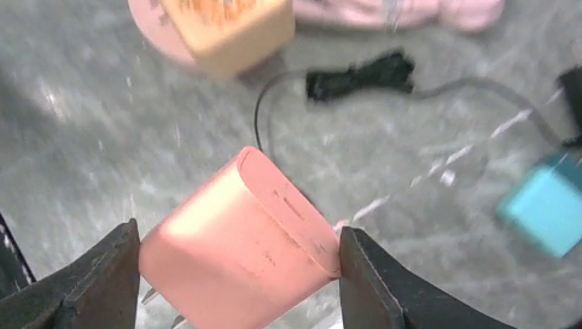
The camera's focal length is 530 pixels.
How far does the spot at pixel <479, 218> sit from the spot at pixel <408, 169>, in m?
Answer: 0.051 meters
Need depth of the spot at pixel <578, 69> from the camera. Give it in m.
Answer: The camera is 0.296 meters from the spot at pixel <578, 69>.
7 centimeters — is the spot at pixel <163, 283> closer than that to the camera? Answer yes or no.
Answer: no
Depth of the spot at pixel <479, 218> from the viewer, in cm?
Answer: Depth: 31.5 centimeters.
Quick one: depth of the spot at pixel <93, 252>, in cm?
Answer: 11.7 centimeters from the camera.
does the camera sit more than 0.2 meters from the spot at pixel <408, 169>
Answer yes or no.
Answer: yes
